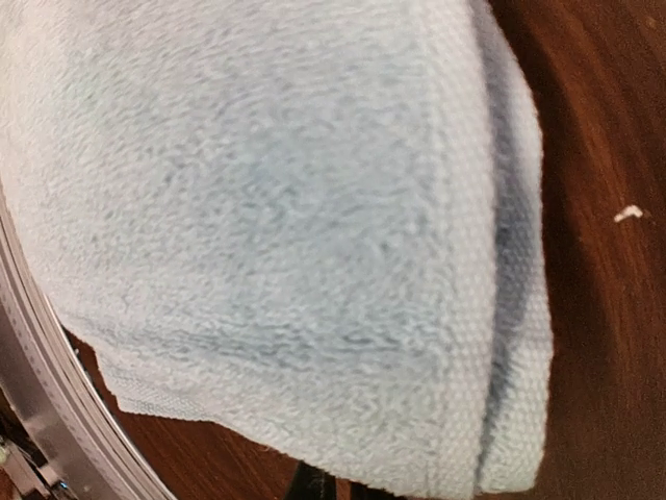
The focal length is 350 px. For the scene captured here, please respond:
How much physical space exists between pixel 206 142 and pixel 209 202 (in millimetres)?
14

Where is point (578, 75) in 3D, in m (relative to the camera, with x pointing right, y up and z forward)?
(0.047, 0.034, 0.052)

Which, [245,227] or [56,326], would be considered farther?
[56,326]

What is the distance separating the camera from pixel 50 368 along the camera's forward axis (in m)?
0.192

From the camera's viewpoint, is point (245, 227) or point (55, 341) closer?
point (245, 227)

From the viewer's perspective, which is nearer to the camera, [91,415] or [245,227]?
[245,227]

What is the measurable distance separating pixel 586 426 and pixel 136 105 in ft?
0.477

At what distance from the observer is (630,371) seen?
6.2 centimetres

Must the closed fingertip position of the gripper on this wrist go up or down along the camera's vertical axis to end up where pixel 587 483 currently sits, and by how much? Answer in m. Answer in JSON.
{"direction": "down", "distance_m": 0.018}

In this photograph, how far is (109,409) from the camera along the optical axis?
0.164 metres

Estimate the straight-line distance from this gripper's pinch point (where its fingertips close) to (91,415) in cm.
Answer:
20.3

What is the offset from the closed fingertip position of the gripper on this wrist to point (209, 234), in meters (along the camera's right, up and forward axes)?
(-0.030, 0.057, -0.017)

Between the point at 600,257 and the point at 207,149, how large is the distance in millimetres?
89

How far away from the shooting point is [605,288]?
0.061 m

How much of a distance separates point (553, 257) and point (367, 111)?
1.87 inches

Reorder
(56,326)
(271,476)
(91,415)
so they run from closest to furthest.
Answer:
(271,476) < (56,326) < (91,415)

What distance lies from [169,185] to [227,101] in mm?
24

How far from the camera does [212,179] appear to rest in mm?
75

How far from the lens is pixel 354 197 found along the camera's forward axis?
6.4 centimetres

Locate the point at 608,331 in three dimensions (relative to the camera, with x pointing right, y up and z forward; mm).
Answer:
(62, -19, 63)

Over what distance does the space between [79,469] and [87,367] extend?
0.841ft

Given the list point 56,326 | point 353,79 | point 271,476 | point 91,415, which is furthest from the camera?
point 91,415

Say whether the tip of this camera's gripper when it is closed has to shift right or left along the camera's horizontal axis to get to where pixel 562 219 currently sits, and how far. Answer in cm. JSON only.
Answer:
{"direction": "right", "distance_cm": 4.4}

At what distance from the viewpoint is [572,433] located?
0.234ft

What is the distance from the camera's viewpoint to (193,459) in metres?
0.141

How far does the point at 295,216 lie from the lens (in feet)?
0.225

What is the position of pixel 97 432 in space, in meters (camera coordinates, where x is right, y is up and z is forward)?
(-0.175, -0.134, 0.190)
